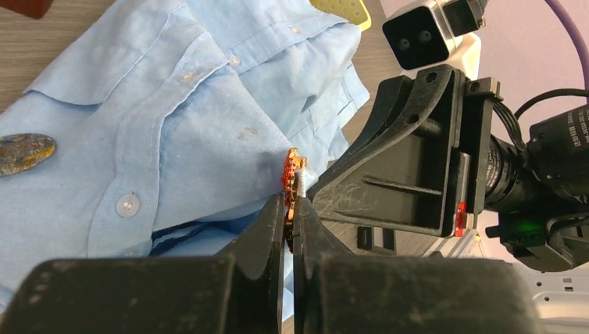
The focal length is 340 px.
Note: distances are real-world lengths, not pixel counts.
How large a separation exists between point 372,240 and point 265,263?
1.460 feet

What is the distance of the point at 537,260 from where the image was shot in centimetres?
27.2

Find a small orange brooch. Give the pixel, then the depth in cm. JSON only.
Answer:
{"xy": [293, 167], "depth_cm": 15.0}

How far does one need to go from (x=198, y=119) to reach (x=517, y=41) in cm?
68.3

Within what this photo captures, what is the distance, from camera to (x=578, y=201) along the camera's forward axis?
0.244 m

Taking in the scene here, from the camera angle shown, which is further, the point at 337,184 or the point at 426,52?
the point at 426,52

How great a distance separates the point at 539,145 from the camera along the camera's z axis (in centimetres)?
22.7

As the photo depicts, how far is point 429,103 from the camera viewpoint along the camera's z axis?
7.48 inches

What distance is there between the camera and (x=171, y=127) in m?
0.195

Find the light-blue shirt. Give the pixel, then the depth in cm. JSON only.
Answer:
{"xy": [157, 121], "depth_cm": 19.2}

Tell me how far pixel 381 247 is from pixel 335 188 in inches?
14.62

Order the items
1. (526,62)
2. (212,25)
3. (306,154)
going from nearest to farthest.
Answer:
1. (212,25)
2. (306,154)
3. (526,62)

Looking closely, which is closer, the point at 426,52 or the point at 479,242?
the point at 426,52

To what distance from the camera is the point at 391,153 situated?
189 millimetres

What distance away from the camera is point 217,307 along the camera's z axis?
0.032 meters

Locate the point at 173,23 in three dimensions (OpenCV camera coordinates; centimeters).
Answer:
(-8.7, -10.3, 24.0)

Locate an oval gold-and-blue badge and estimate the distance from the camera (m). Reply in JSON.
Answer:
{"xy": [8, 154], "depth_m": 0.204}

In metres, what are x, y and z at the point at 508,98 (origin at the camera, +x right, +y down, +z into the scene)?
(0.428, -0.136, 0.667)

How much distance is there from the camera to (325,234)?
0.096 m

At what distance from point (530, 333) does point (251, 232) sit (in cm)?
7.7
